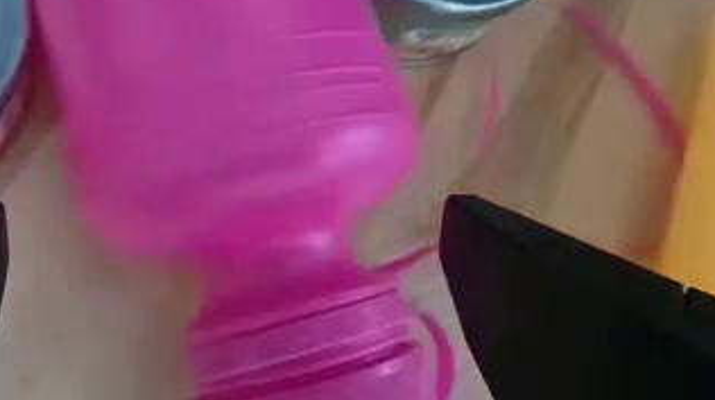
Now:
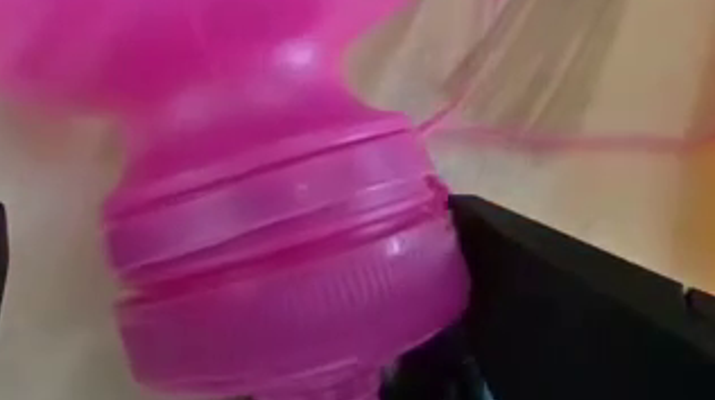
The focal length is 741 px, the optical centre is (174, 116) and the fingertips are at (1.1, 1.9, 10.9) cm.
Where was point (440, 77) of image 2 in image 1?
[421, 221]
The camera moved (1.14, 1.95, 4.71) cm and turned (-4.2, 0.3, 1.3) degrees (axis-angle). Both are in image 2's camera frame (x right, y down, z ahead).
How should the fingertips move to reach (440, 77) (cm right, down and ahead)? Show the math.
Match in image 1: (421, 221)
Lens distortion: small
With the camera's turn undone = (421, 221) rotated by (4.2, -0.3, -1.3) degrees = (417, 160)
Parallax in y = 160 − 77 = 83 px
Pixels from centre = 160 − 116 = 44 px
Depth = (focal length × move down − pixels from centre × move ahead) ÷ parallax = (741 × 1.95 − 44 × 4.71) ÷ 83 = (1444.95 − 207.24) ÷ 83 = 1237.71 ÷ 83 = 14.9 cm
Right of the camera = (x − centre x) × depth ÷ focal length = (440 − 174) × 14.9 ÷ 741 = 5.3 cm
Down from the camera = (y − centre y) × depth ÷ focal length = (77 − 116) × 14.9 ÷ 741 = -0.8 cm
From the fingertips = (right, down, depth) − fingertips = (5.3, -0.8, 14.9) − (1.1, 1.9, 10.9) = (4.2, -2.7, 4.0) cm
Would the fingertips close on that exact spot? no
